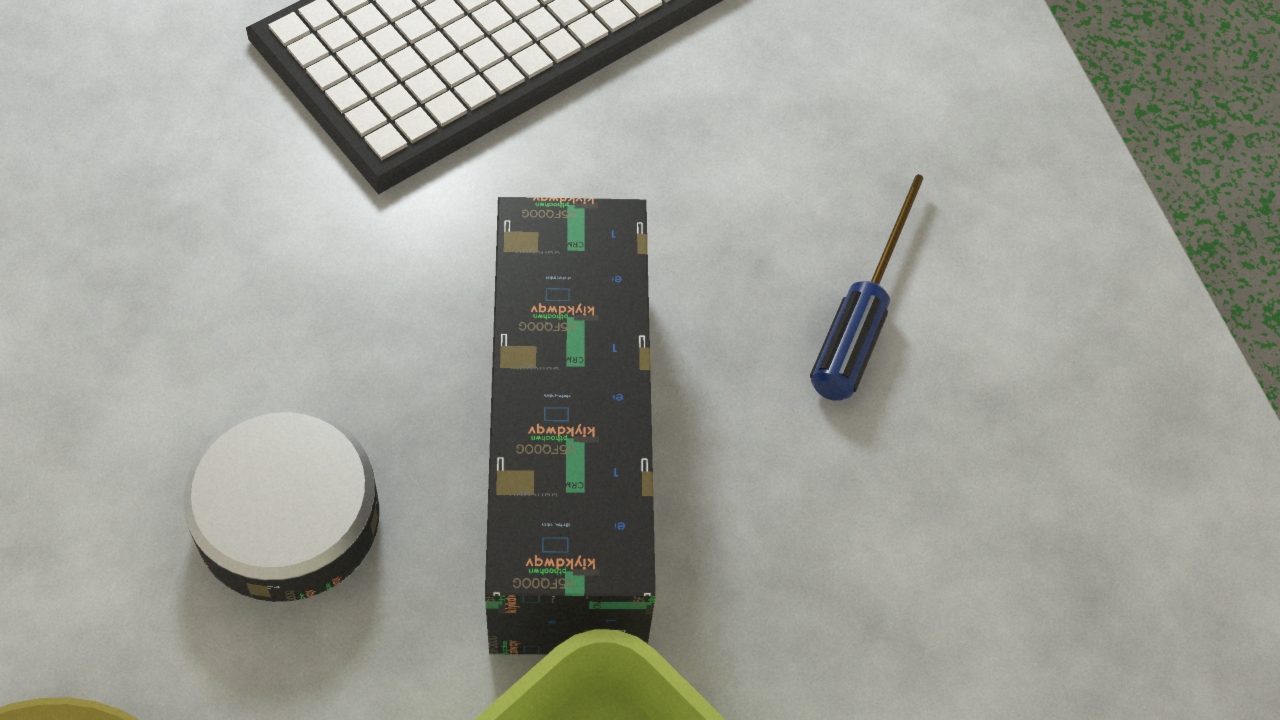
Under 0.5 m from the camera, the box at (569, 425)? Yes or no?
no
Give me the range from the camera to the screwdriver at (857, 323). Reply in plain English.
In camera coordinates, the screwdriver at (857, 323) has a depth of 0.808 m.
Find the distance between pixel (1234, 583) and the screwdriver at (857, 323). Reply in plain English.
The distance from pixel (1234, 583) to the screwdriver at (857, 323) is 0.216 m.
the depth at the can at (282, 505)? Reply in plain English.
The can at (282, 505) sits 0.728 m from the camera.
